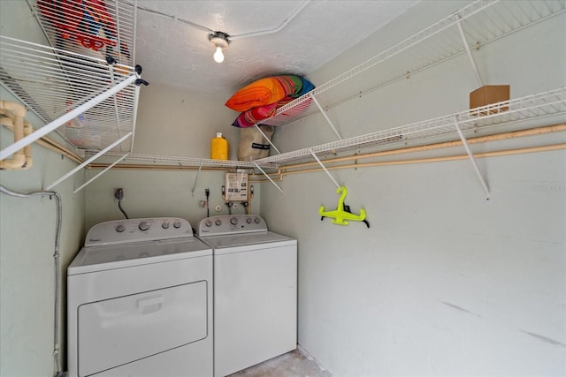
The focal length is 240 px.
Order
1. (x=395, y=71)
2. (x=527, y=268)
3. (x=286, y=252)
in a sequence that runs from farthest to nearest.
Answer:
(x=286, y=252) > (x=395, y=71) > (x=527, y=268)

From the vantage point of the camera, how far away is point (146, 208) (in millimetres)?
2363

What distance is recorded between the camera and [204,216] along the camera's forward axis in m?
2.64

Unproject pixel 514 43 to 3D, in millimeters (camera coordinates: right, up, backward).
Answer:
(976, 612, -1025)

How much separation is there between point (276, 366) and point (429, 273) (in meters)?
1.55

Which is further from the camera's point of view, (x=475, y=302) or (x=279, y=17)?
(x=279, y=17)

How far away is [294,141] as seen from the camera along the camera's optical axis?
2408mm

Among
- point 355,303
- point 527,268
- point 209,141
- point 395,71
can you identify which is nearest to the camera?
point 527,268

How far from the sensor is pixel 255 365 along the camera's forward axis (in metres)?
2.07

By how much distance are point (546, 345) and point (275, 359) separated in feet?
6.09

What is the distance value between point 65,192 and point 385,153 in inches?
76.0

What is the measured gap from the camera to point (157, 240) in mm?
2082

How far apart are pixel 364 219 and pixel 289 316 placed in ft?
3.91

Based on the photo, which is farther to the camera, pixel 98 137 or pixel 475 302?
pixel 98 137

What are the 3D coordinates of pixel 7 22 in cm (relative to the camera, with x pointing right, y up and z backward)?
(-83, 50, -73)

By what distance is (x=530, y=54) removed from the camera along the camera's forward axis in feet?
3.24

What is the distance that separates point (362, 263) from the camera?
1.70 meters

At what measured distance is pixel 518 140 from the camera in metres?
1.01

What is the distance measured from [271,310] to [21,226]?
1749 millimetres

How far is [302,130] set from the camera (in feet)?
7.52

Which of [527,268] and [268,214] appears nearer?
[527,268]

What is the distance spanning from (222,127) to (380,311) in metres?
2.31

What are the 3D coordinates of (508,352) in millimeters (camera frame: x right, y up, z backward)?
(965, -702, -1037)
